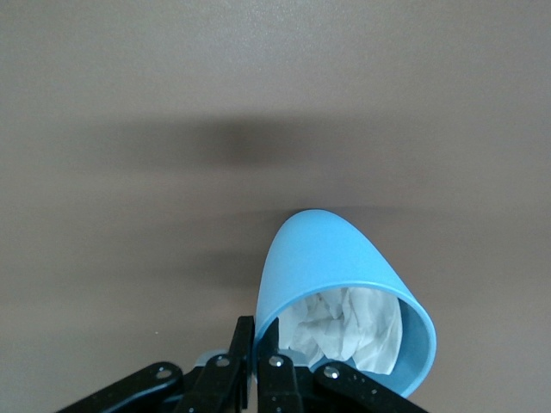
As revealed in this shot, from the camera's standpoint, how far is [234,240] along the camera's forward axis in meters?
0.232

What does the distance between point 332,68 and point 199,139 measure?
0.090 metres

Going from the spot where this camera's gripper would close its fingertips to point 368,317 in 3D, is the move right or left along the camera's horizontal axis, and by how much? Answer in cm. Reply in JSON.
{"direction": "right", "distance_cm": 5.6}

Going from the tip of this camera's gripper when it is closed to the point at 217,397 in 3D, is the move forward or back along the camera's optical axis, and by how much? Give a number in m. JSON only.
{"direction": "back", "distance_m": 0.073}

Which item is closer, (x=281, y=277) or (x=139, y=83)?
(x=281, y=277)

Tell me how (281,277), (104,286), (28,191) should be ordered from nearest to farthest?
(281,277) → (28,191) → (104,286)

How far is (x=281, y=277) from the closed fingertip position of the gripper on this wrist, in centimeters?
4.1

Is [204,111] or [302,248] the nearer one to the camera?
[302,248]

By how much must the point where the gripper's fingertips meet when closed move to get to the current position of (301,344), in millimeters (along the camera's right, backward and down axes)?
(22, -7, 7)

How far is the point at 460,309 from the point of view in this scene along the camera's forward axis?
0.263m

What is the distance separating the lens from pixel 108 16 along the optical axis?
179 millimetres

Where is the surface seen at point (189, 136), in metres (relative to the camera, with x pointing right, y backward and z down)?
(-0.054, -0.204, -0.045)

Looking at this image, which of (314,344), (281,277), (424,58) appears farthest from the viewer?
(424,58)

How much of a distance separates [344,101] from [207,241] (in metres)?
0.129

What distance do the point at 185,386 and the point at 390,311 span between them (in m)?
0.098

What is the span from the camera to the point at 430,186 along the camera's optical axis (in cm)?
22.3

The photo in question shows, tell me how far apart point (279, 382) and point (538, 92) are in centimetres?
22.5

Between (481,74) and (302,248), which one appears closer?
(302,248)

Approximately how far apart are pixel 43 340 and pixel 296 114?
10.20 inches

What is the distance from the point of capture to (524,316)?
268 mm

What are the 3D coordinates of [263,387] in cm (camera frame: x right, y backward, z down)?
(-0.4, -9.9, 5.3)

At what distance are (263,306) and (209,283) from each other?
113 millimetres

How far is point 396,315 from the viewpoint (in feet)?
0.516

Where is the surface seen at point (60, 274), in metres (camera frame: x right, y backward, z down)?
(-0.156, -0.238, 0.046)

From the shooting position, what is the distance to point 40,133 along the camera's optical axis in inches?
7.88

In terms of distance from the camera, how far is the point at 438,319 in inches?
10.49

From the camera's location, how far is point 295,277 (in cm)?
13.6
